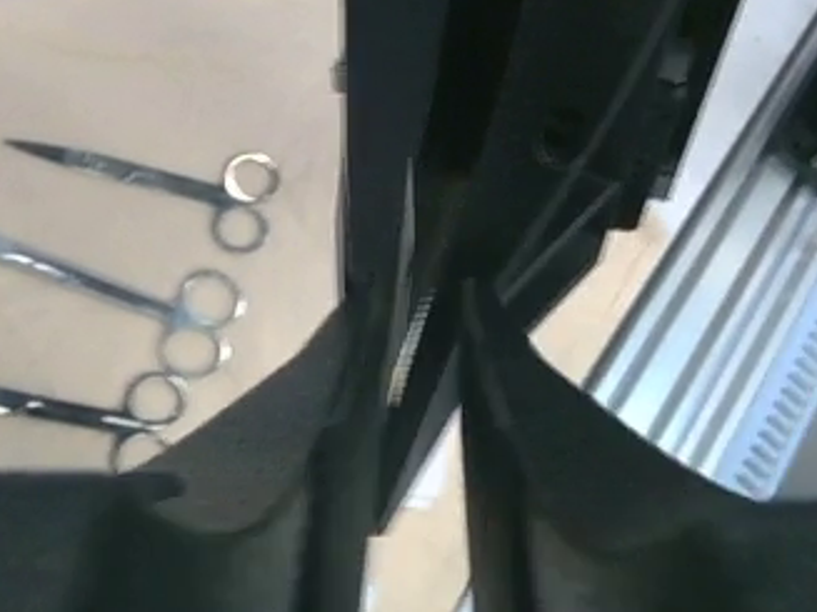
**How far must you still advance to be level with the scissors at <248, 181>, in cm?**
24.6 centimeters

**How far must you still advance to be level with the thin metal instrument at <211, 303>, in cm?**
18.5 centimeters

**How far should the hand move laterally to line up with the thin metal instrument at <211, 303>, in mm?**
Left: 106 millimeters

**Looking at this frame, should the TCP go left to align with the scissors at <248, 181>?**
Yes

